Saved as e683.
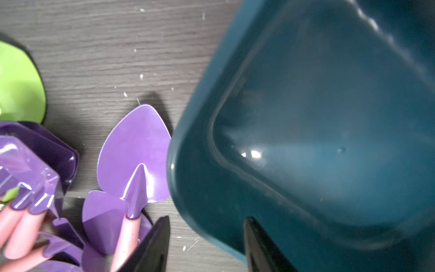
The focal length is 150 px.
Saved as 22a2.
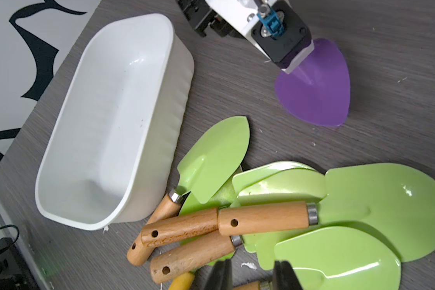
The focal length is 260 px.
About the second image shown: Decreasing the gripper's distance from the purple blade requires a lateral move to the right.
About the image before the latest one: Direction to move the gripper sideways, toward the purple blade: left.
